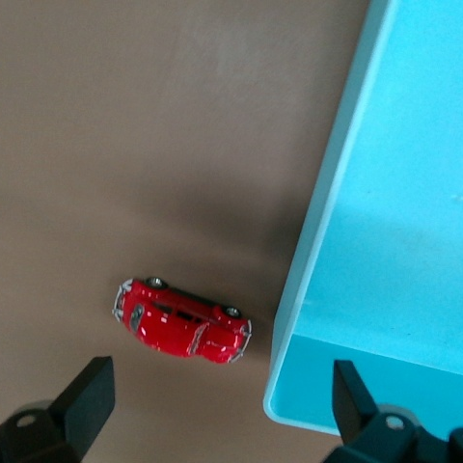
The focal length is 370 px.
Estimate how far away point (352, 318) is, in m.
0.324
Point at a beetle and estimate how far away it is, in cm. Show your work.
Position in the image: (181, 324)
Edge pixels: (116, 298), (245, 348)
Size in pixels = sqrt((245 - 116)^2 + (348 - 298)^2) = 138 px
Actual size ≈ 11.6 cm
Depth = focal length * actual size / size in pixels = 370 * 11.6 / 138 = 31.1 cm
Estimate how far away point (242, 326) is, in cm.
31.2
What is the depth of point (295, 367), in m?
0.287
